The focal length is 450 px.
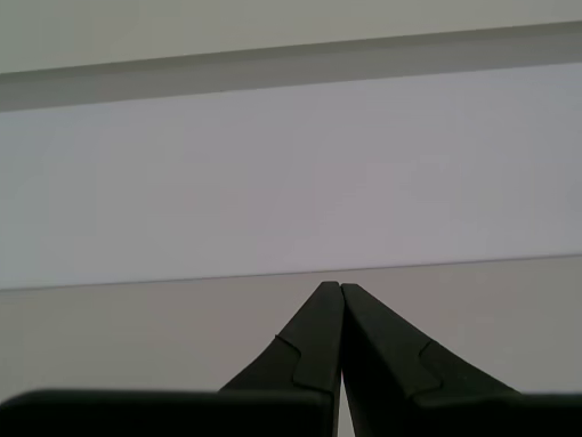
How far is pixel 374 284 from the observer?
490 mm

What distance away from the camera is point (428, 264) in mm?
505

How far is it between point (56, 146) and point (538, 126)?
0.49m

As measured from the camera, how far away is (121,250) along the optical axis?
0.51m

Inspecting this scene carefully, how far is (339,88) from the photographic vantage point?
0.43 meters

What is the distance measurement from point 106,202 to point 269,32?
25.1 cm

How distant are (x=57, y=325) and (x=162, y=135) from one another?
0.23m

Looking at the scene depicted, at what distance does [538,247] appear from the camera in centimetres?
48.6

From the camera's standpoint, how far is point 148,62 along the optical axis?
0.41m

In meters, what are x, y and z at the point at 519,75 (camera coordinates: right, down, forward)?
(0.220, -0.137, 0.425)

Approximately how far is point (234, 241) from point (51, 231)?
205 millimetres

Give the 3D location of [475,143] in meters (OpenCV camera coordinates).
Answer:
(0.185, -0.076, 0.449)

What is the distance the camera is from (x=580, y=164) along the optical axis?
0.45 metres

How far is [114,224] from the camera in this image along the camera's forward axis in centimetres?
49.5

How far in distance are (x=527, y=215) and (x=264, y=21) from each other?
333 millimetres

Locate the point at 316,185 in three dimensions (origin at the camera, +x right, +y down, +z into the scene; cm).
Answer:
(2.7, -3.5, 47.3)

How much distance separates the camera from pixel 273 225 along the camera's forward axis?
0.49 meters

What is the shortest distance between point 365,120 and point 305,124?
6.0 centimetres
